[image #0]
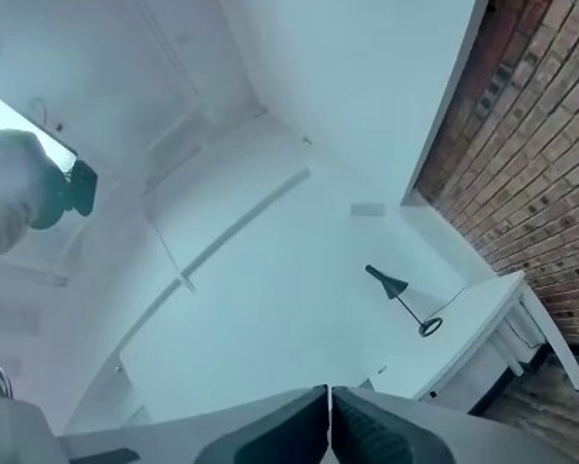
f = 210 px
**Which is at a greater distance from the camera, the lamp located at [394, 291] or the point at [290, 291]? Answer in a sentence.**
That would be the point at [290, 291].

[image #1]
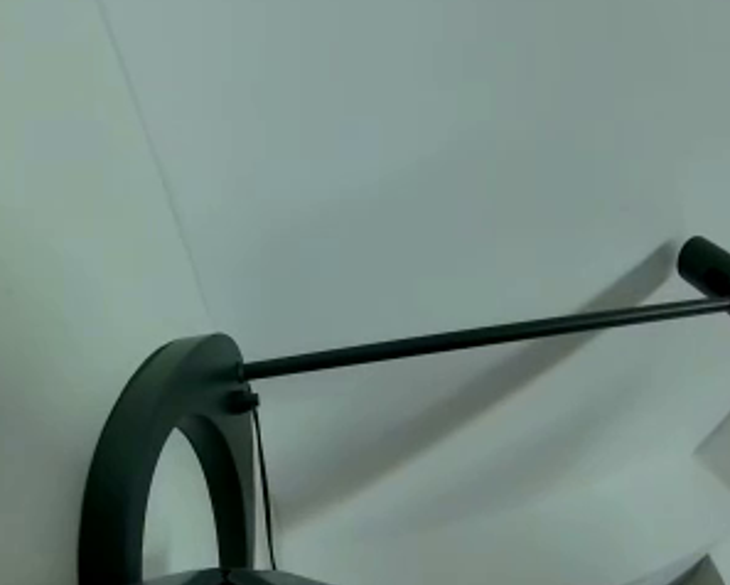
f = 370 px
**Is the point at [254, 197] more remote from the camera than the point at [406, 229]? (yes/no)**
no

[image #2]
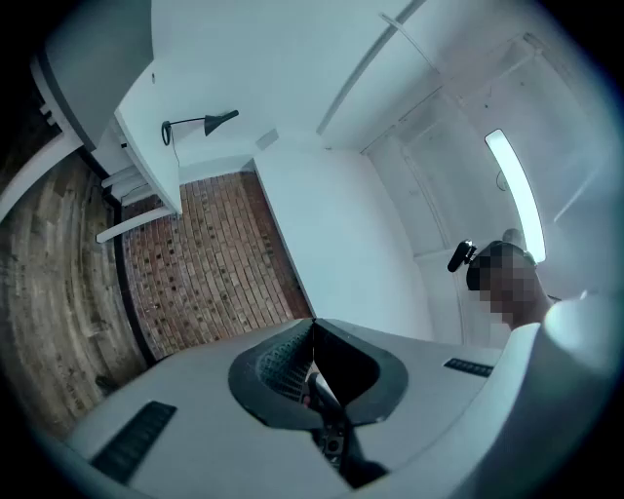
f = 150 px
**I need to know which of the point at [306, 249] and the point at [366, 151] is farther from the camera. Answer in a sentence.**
The point at [366, 151] is the more distant one.

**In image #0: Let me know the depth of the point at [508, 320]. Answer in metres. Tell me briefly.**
About 0.70 m.

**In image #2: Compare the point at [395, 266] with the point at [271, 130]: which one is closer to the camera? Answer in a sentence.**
The nearer one is the point at [271, 130].

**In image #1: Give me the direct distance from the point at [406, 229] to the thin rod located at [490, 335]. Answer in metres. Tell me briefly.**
Close to 0.09 m.

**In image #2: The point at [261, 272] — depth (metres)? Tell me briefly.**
1.08 m or so.

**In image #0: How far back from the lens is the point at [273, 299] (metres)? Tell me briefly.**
Maybe 1.28 m.

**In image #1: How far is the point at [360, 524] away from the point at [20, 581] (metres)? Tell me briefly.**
Roughly 0.42 m in a straight line.

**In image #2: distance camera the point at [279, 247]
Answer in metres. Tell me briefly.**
1.18 m.

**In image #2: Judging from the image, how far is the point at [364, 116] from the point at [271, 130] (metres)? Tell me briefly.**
Around 0.93 m.

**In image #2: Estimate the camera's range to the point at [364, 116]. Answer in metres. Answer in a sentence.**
It's about 1.14 m away.

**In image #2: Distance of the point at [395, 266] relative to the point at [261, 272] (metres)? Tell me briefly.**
About 1.42 m.

